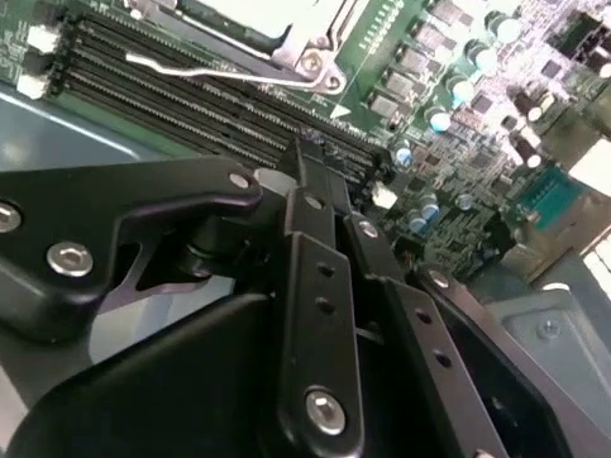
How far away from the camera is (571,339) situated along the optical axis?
184 millimetres

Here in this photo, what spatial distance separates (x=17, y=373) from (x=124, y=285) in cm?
3.0

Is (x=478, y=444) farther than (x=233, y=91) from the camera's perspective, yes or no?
No

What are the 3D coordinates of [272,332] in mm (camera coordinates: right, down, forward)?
(-5, 16, 79)

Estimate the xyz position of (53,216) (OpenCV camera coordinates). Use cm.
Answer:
(-3.9, -0.2, 7.4)

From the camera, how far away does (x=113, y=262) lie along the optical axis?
0.074 meters

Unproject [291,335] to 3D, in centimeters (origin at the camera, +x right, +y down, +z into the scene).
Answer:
(-0.2, 1.5, 7.3)

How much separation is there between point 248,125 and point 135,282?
0.413ft

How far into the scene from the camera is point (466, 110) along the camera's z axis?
0.209m

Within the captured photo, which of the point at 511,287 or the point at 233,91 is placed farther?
the point at 511,287

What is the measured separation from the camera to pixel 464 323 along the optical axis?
10.9 cm

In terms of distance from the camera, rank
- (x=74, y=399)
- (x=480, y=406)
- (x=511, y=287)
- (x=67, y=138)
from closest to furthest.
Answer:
(x=74, y=399) → (x=480, y=406) → (x=67, y=138) → (x=511, y=287)

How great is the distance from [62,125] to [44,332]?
0.160 meters

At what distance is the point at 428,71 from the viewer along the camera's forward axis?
198 mm

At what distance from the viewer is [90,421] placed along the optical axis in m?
0.056

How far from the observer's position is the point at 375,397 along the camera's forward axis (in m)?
0.081

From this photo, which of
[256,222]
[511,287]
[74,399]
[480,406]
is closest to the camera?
[74,399]

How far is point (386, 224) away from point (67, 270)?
0.190 m

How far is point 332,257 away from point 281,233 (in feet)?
0.042

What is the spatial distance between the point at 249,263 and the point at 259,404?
0.047 m

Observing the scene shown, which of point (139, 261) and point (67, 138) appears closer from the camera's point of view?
point (139, 261)

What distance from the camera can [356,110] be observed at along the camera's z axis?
20.8 centimetres

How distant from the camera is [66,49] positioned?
0.590 ft
